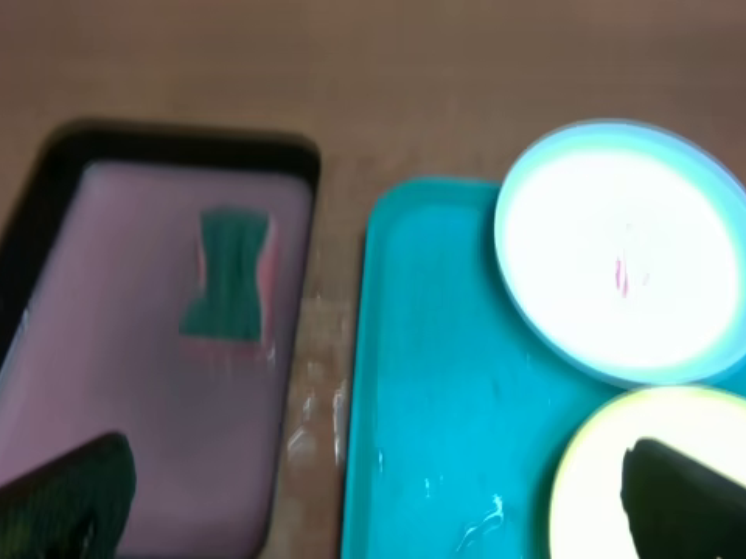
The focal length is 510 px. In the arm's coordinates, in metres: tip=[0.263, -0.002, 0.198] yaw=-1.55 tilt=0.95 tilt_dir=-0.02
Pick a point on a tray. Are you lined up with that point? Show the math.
Tray: at (423, 387)
Going straight down, the gripper lands at: (355, 518)
Gap right in the picture ≈ 0.041 m
Gap up in the picture ≈ 0.073 m
Picture right, in the arm's axes = (cos(yaw), sin(yaw)) = (cos(-1.55), sin(-1.55)) = (0.021, -1.000)
Picture up, in the arm's axes = (-sin(yaw), cos(yaw)) = (1.000, 0.021)
Move = gap right · picture right + gap up · picture up = 0.041 · (0.021, -1.000) + 0.073 · (1.000, 0.021) = (0.074, -0.039) m
Target = tip + move = (0.263, -0.002) + (0.074, -0.039) = (0.337, -0.041) m
Distance to move = √(0.074² + (-0.039)²) = 0.084 m
Lined up (within 0.02 m)? 0.084 ≥ 0.02, so no
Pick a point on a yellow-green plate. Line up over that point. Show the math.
Yellow-green plate: at (689, 427)
Going straight down, the gripper lands at: (355, 518)
Gap right in the picture ≈ 0.193 m
Gap up in the picture ≈ 0.048 m
Picture right, in the arm's axes = (cos(yaw), sin(yaw)) = (cos(-1.55), sin(-1.55)) = (0.021, -1.000)
Picture up, in the arm's axes = (-sin(yaw), cos(yaw)) = (1.000, 0.021)
Move = gap right · picture right + gap up · picture up = 0.193 · (0.021, -1.000) + 0.048 · (1.000, 0.021) = (0.052, -0.192) m
Target = tip + move = (0.263, -0.002) + (0.052, -0.192) = (0.315, -0.194) m
Distance to move = √(0.052² + (-0.192)²) = 0.199 m
Lined up already (within 0.02 m)? 0.199 ≥ 0.02, so no
